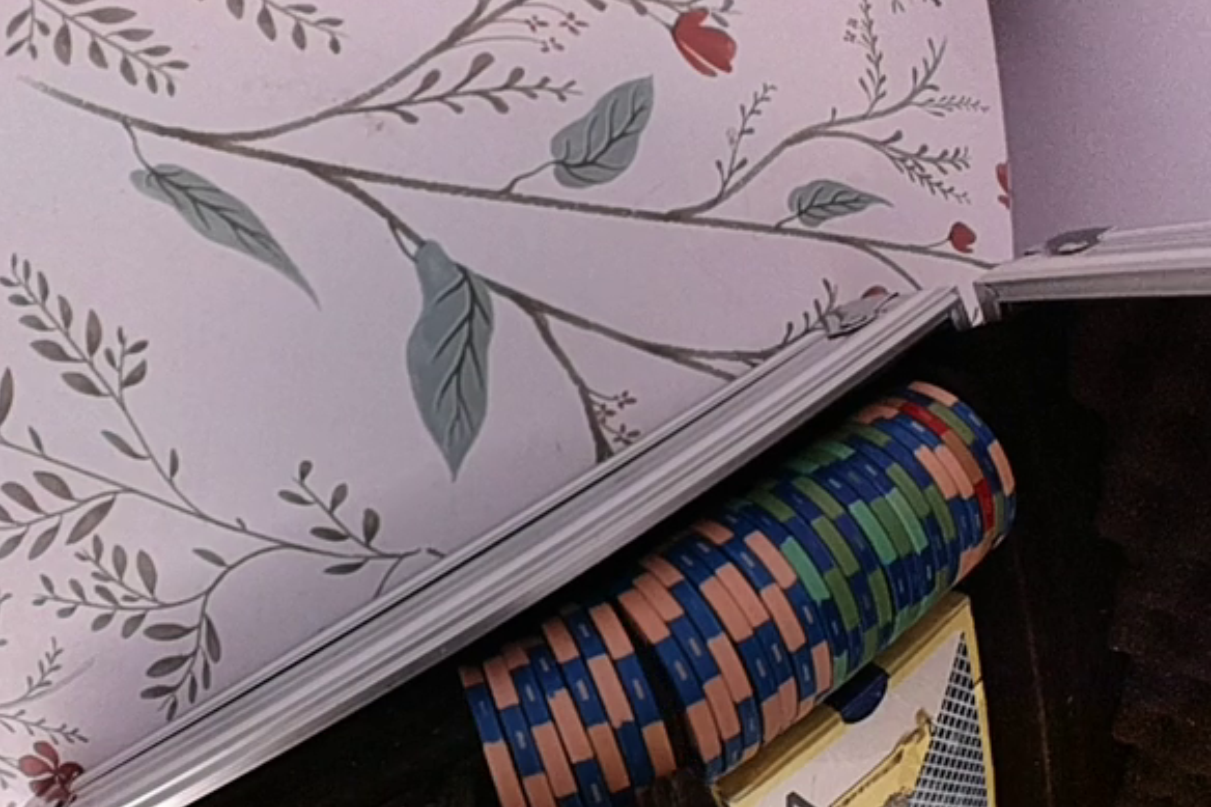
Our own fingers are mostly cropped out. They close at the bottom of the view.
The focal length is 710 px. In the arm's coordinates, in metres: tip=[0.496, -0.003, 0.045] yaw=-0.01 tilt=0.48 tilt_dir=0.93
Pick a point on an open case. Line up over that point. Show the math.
Open case: at (509, 579)
Going straight down, the gripper lands at: (560, 802)
Error right in the image ≈ -0.004 m
Error up in the image ≈ 0.033 m
Image right, in the arm's axes = (cos(yaw), sin(yaw)) = (cos(-0.01), sin(-0.01)) = (1.000, -0.010)
Image up, in the arm's axes = (-sin(yaw), cos(yaw)) = (0.010, 1.000)
Move = error right · image right + error up · image up = -0.004 · (1.000, -0.010) + 0.033 · (0.010, 1.000) = (-0.004, 0.033) m
Target = tip + move = (0.496, -0.003) + (-0.004, 0.033) = (0.492, 0.030) m
Distance to move = √((-0.004)² + 0.033²) = 0.033 m
Lined up already (within 0.02 m)? 0.033 ≥ 0.02, so no
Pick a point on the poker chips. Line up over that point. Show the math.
Poker chips: at (755, 592)
Going straight down, the gripper lands at: (560, 802)
Error right in the image ≈ 0.030 m
Error up in the image ≈ 0.029 m
Image right, in the arm's axes = (cos(yaw), sin(yaw)) = (cos(-0.01), sin(-0.01)) = (1.000, -0.010)
Image up, in the arm's axes = (-sin(yaw), cos(yaw)) = (0.010, 1.000)
Move = error right · image right + error up · image up = 0.030 · (1.000, -0.010) + 0.029 · (0.010, 1.000) = (0.030, 0.029) m
Target = tip + move = (0.496, -0.003) + (0.030, 0.029) = (0.526, 0.026) m
Distance to move = √(0.030² + 0.029²) = 0.042 m
Lined up already (within 0.02 m)? 0.042 ≥ 0.02, so no
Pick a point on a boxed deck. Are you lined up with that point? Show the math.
Boxed deck: at (880, 797)
Going straight down, the gripper lands at: (560, 802)
Error right in the image ≈ 0.072 m
Error up in the image ≈ -0.025 m
Image right, in the arm's axes = (cos(yaw), sin(yaw)) = (cos(-0.01), sin(-0.01)) = (1.000, -0.010)
Image up, in the arm's axes = (-sin(yaw), cos(yaw)) = (0.010, 1.000)
Move = error right · image right + error up · image up = 0.072 · (1.000, -0.010) + (-0.025) · (0.010, 1.000) = (0.072, -0.026) m
Target = tip + move = (0.496, -0.003) + (0.072, -0.026) = (0.568, -0.029) m
Distance to move = √(0.072² + (-0.026)²) = 0.077 m
Lined up (within 0.02 m)? 0.077 ≥ 0.02, so no
